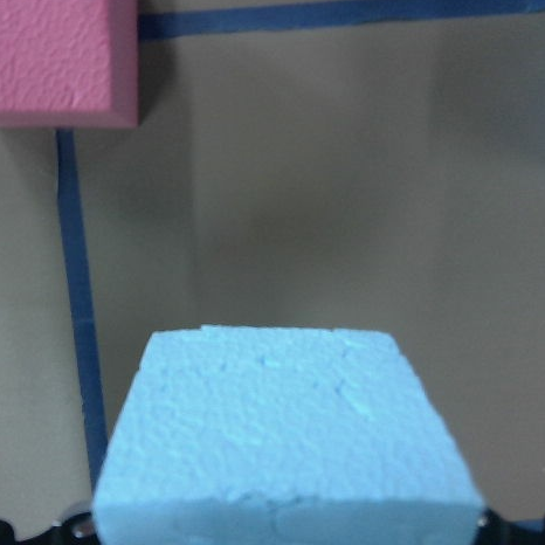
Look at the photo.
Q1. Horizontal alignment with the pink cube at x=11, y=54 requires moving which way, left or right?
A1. Left.

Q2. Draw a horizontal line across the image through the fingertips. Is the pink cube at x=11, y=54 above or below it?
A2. The pink cube at x=11, y=54 appears above the fingertips in the image.

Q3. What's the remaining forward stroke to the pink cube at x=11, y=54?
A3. About 3.7 cm along the axis.

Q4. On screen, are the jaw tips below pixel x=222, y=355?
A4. Yes.

